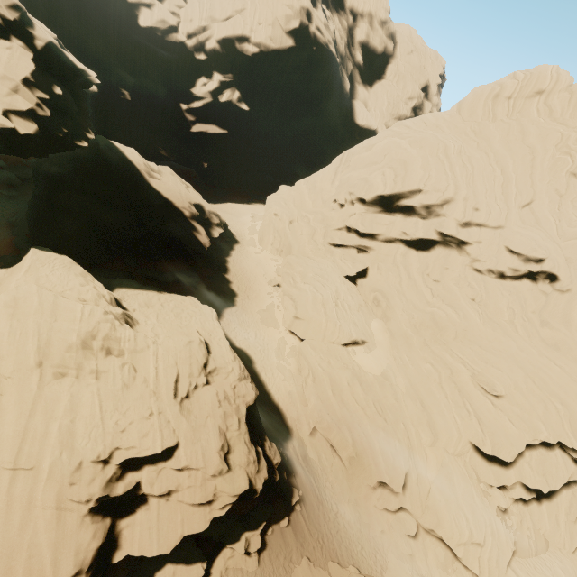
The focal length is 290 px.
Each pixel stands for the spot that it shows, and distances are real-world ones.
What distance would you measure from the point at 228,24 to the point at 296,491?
222 ft

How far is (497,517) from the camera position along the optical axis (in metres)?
24.5

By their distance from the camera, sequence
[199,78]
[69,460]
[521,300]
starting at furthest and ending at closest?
[199,78] → [521,300] → [69,460]

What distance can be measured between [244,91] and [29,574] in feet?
219

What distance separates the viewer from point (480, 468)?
2550 centimetres

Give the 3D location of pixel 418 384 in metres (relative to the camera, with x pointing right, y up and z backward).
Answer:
(12.47, -9.19, -27.62)

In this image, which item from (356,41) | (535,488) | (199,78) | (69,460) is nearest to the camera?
(69,460)

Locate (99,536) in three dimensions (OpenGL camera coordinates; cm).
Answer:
(-776, -1021, -1186)

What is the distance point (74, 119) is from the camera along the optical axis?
19.5 m

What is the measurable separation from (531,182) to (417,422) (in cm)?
2880

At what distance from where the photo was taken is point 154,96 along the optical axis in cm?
4966

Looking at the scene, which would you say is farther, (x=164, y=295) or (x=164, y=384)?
(x=164, y=295)

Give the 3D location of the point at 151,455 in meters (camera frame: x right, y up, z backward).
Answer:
(-6.60, -8.08, -13.94)

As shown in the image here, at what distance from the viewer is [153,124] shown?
5097 cm

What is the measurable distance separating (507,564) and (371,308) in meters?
24.3

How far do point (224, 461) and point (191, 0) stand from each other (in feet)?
229

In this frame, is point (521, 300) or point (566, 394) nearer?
point (566, 394)

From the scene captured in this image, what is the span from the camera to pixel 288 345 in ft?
99.9

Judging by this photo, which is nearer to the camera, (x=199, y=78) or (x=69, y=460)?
(x=69, y=460)

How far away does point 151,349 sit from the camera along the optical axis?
1648cm

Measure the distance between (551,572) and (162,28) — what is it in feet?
274

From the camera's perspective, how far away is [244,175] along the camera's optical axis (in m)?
67.4

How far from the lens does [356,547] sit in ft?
69.7
